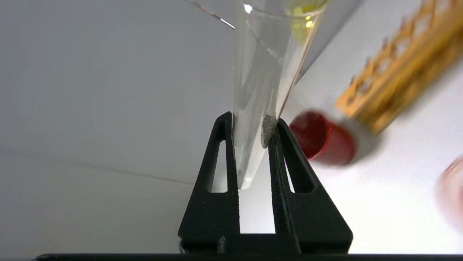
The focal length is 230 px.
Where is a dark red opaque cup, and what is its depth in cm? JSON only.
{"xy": [327, 142], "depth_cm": 32.7}
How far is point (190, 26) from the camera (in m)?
0.407
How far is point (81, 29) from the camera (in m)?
0.368
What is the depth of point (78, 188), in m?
0.574
